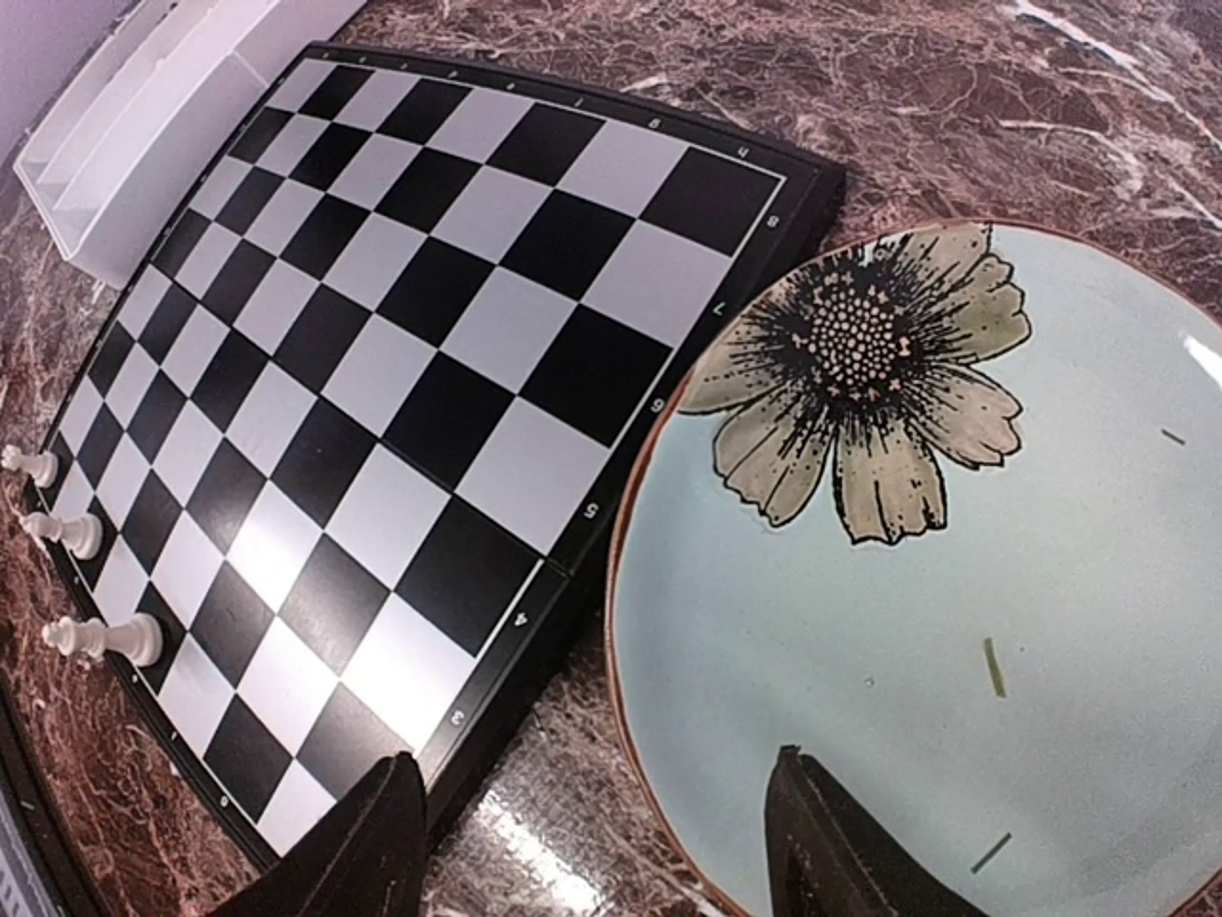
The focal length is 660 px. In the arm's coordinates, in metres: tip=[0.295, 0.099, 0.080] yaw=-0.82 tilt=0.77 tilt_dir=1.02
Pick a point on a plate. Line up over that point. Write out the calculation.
Plate: pixel (919, 530)
Where the gripper would land: (652, 746)
Gap right in the picture ≈ 0.067 m
Gap up in the picture ≈ 0.048 m
Picture right, in the arm's axes = (cos(yaw), sin(yaw)) = (cos(-0.82), sin(-0.82)) = (0.682, -0.731)
Picture up, in the arm's axes = (-sin(yaw), cos(yaw)) = (0.731, 0.682)
Move = gap right × picture right + gap up × picture up = 0.067 × (0.682, -0.731) + 0.048 × (0.731, 0.682) = (0.081, -0.016) m
Target = tip + move = (0.295, 0.099) + (0.081, -0.016) = (0.376, 0.083) m
Length of the move = √(0.081² + (-0.016)²) = 0.083 m
Already lined up (within 0.02 m)? 0.083 ≥ 0.02, so no
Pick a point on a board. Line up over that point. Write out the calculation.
Board: pixel (379, 377)
Where the gripper would land: (652, 746)
Gap right in the picture ≈ -0.083 m
Gap up in the picture ≈ 0.103 m
Picture right, in the arm's axes = (cos(yaw), sin(yaw)) = (cos(-0.82), sin(-0.82)) = (0.682, -0.731)
Picture up, in the arm's axes = (-sin(yaw), cos(yaw)) = (0.731, 0.682)
Move = gap right × picture right + gap up × picture up = -0.083 × (0.682, -0.731) + 0.103 × (0.731, 0.682) = (0.019, 0.131) m
Target = tip + move = (0.295, 0.099) + (0.019, 0.131) = (0.314, 0.230) m
Length of the move = √(0.019² + 0.131²) = 0.132 m
Already lined up (within 0.02 m)? 0.132 ≥ 0.02, so no
